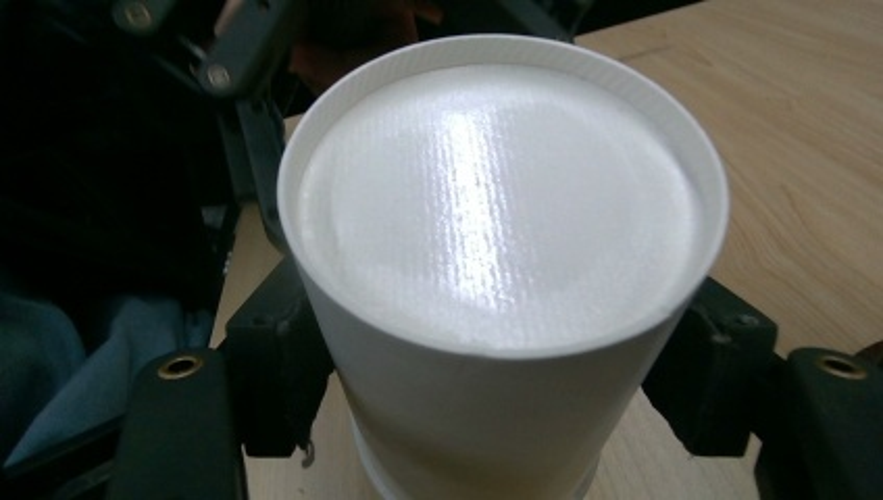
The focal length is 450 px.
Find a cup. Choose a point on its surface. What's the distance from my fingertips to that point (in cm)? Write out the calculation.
Where the fingertips would meet: at (476, 276), depth ≈ 11.2 cm
Cup: at (505, 198), depth ≈ 6.7 cm
Ahead = object depth - fingertip depth = 6.7 - 11.2 = -4.5 cm
Right of the fingertips ≈ 0.1 cm
Down from the fingertips ≈ -1.4 cm
Distance = sqrt(ahead^2 + right^2 + down^2) = sqrt((-4.5)^2 + 0.1^2 + (-1.4)^2) = 4.7 cm
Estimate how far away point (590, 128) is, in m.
0.073
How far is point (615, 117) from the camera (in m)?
0.074
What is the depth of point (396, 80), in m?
0.080
